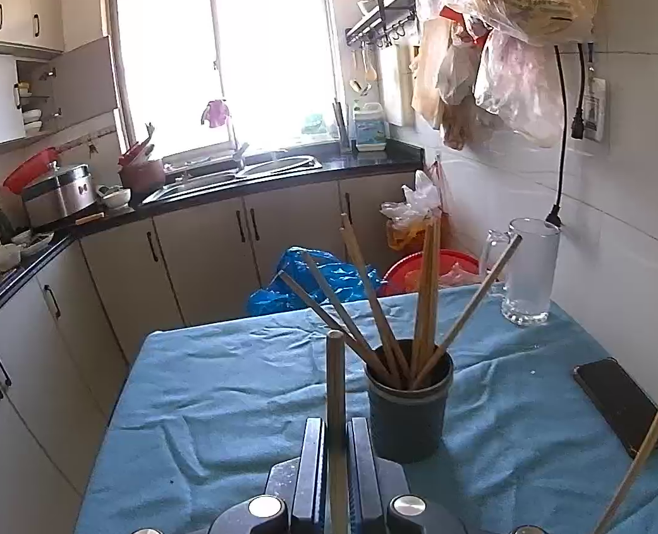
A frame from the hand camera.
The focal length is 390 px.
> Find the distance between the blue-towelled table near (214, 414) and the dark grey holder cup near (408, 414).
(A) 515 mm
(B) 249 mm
(B) 249 mm
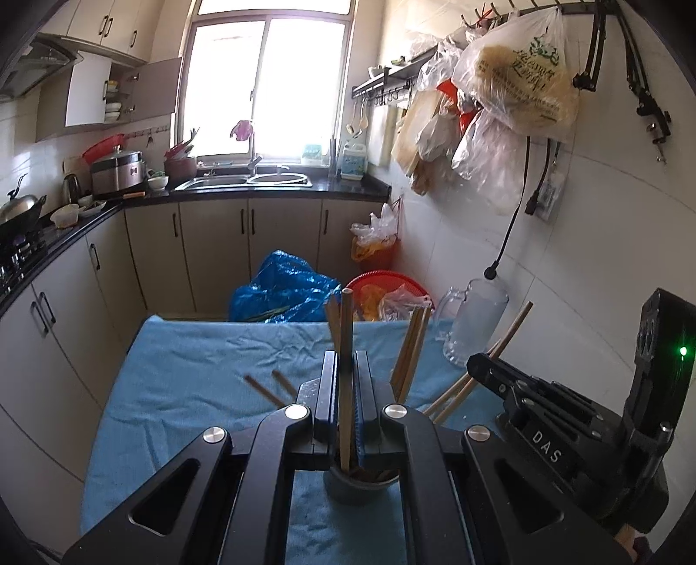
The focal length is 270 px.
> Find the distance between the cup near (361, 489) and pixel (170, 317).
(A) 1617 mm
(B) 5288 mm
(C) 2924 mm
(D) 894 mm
(A) 1617 mm
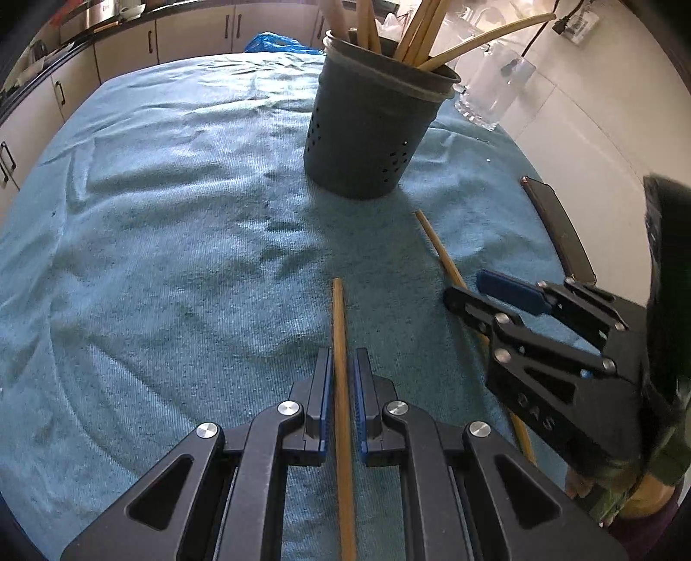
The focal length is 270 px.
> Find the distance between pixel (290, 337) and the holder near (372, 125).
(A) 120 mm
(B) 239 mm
(A) 120 mm
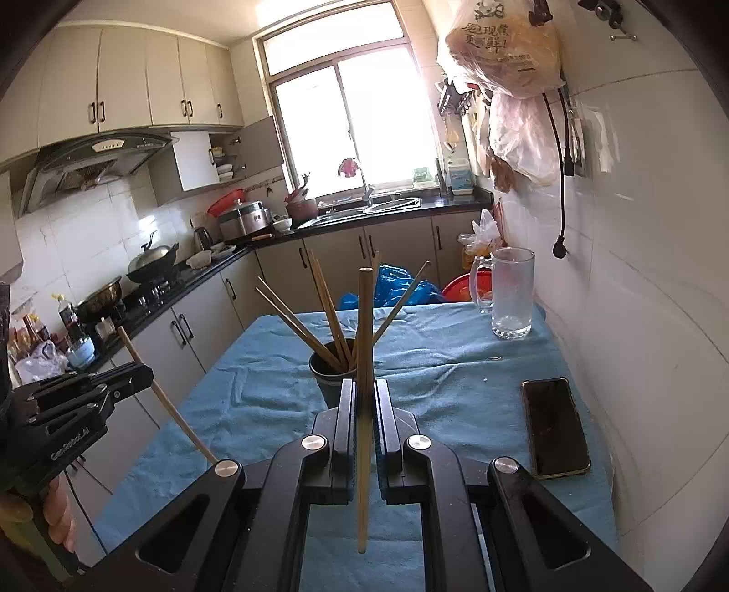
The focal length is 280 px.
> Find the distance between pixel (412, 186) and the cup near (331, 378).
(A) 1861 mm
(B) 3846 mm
(A) 1861 mm
